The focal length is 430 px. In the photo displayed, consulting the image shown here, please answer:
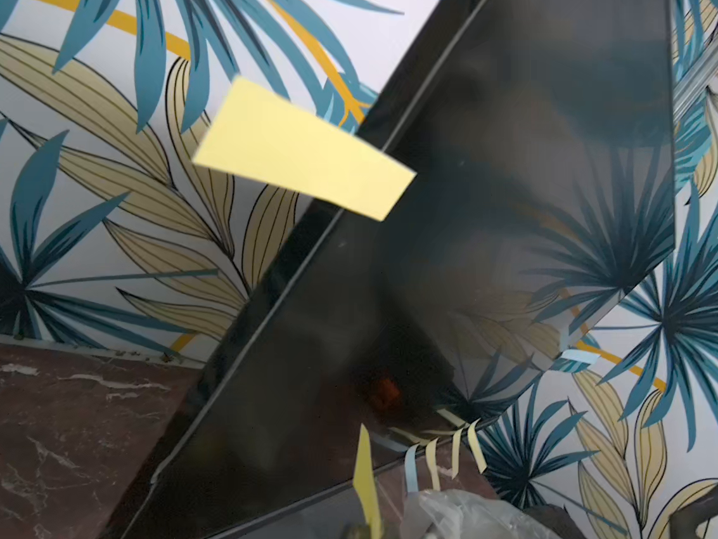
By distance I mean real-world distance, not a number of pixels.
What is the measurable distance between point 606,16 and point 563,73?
0.020 m

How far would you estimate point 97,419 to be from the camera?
0.492 meters

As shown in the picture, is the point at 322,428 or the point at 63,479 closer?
the point at 322,428

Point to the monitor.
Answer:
[518, 182]

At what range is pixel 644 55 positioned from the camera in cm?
18.1

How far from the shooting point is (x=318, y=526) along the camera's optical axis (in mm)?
528

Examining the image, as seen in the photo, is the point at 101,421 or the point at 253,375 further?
the point at 101,421

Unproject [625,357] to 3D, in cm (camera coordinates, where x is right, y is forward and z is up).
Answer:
(52.7, 82.0, -16.3)

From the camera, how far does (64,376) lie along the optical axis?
0.515 m

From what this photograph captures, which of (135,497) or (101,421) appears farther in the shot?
(101,421)

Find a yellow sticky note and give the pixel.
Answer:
(365, 483)

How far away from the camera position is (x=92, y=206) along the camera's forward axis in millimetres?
509

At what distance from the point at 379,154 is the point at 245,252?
1.750ft

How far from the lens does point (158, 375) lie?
0.600 meters

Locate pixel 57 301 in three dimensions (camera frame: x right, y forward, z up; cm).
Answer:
(-38.1, 54.5, -3.9)

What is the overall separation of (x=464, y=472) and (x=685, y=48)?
2.908 feet

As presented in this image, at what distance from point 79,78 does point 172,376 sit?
0.366 meters

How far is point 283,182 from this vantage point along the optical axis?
0.351 feet

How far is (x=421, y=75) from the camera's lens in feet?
0.405
